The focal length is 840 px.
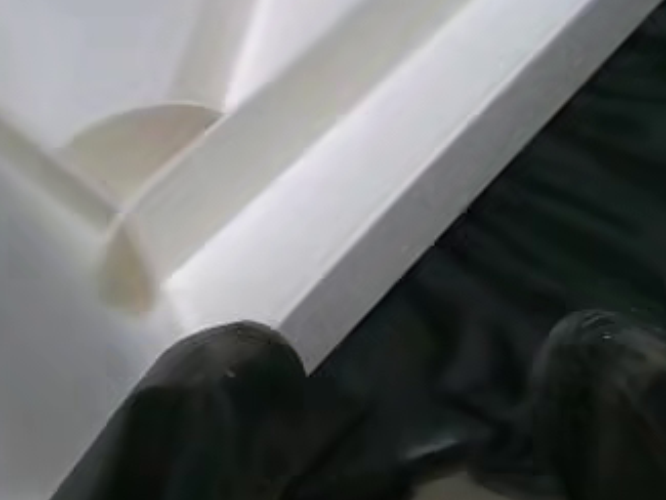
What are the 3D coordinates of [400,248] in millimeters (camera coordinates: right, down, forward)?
(15, 0, 183)

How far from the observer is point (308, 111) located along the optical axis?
185mm

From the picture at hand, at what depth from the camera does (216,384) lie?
0.258ft

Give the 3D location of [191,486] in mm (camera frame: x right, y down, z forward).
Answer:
(-11, 19, 67)

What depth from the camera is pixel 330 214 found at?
170 mm

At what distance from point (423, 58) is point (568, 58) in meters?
0.038

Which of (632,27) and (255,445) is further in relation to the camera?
(632,27)

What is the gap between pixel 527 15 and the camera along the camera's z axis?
0.198m

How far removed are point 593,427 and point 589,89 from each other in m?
0.178

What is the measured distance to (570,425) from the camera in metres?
0.086

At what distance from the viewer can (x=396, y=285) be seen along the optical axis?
0.199 metres

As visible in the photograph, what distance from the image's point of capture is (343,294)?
0.172m

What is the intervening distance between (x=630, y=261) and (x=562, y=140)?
0.044 m

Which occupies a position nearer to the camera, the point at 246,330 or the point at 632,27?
the point at 246,330

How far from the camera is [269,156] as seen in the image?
0.179 meters

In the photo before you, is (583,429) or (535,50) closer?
(583,429)

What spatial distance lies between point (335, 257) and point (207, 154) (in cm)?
3.7
